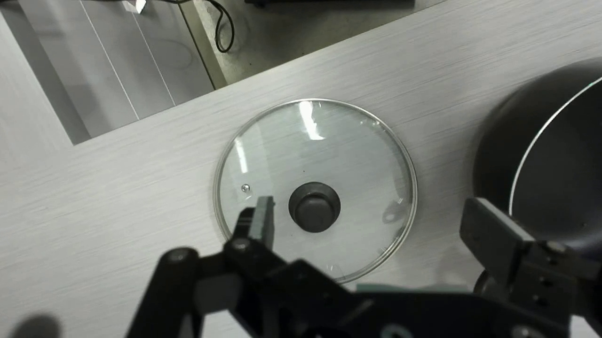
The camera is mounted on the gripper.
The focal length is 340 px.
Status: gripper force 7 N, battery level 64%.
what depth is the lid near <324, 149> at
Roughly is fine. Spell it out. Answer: Forty-two centimetres.
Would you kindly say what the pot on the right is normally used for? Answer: It is normally used for cooking food.
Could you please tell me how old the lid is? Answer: I can't tell from the photo.
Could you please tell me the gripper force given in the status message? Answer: 7 N
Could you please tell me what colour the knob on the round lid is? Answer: Black
